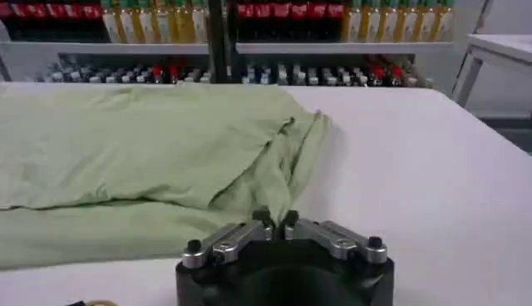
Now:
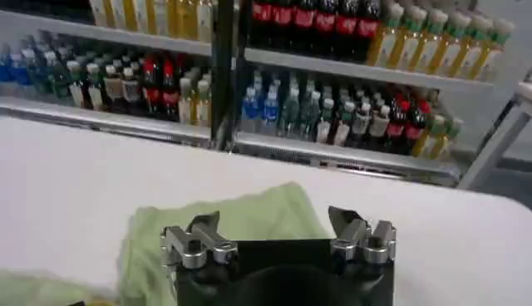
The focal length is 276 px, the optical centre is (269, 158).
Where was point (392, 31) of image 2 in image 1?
[357, 9]
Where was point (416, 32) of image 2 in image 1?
[377, 8]
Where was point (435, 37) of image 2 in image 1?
[393, 9]
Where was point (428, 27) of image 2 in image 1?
[386, 2]
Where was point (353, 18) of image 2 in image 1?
[322, 4]
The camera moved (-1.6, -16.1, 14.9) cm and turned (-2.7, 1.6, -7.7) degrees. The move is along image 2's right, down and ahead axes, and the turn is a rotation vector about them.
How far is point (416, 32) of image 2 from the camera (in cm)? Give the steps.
Match in image 1: (377, 8)
Lens distortion: small
With the camera's turn undone = (377, 8) rotated by (2.7, -1.6, 7.7) degrees = (391, 8)
Shift in x = 391 - 416 = -25 px
Pixels from centre = 391 - 269 = 122 px
Depth = (focal length * move right - pixels from centre * move ahead) / shift = (276 * (-1.6) - 122 * 14.9) / (-25) = (-441.6 - 1817.8) / (-25) = -2259.4 / (-25) = 90.4 cm
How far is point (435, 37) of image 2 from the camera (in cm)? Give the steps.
Match in image 1: (393, 9)
Lens distortion: small
With the camera's turn undone = (393, 9) rotated by (2.7, -1.6, 7.7) degrees = (407, 12)
Shift in x = 407 - 435 = -28 px
Pixels from centre = 407 - 269 = 138 px
Depth = (focal length * move right - pixels from centre * move ahead) / shift = (276 * (-1.6) - 138 * 14.9) / (-28) = (-441.6 - 2056.2) / (-28) = -2497.8 / (-28) = 89.2 cm
